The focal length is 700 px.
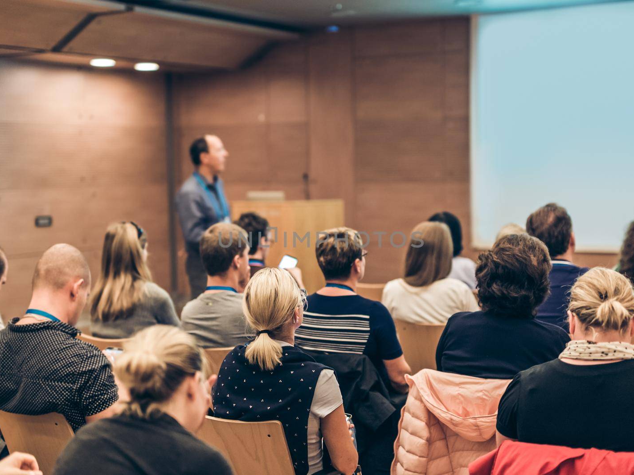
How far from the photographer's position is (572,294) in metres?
2.09

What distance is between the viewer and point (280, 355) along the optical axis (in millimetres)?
2211

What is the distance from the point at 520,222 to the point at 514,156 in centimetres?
67

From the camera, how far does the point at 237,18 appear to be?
23.0 ft

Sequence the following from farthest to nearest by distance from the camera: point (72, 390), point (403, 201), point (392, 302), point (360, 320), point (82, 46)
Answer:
point (403, 201) → point (82, 46) → point (392, 302) → point (360, 320) → point (72, 390)

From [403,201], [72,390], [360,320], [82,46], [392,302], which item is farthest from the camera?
[403,201]

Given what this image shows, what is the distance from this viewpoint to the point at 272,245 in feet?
22.0

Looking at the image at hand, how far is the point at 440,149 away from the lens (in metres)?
7.22

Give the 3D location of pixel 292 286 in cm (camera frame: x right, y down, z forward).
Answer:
(-8, 16, 234)

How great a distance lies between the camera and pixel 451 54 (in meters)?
7.08

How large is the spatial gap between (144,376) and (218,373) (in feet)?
2.80

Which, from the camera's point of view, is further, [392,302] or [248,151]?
[248,151]

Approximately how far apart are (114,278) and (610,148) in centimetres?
484

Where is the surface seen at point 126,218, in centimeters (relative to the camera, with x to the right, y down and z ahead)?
(-217, -21, 797)

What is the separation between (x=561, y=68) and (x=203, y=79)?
13.3 ft

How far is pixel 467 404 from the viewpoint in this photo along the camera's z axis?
2346 millimetres

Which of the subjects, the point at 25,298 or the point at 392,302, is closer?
the point at 392,302

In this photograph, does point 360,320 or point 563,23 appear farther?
point 563,23

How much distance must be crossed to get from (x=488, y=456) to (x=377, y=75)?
5.95 m

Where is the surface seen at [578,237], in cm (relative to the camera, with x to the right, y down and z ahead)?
(250, 0, 668)

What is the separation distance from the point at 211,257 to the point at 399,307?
1.06 metres

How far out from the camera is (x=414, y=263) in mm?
3754

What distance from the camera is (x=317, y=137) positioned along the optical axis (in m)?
7.80
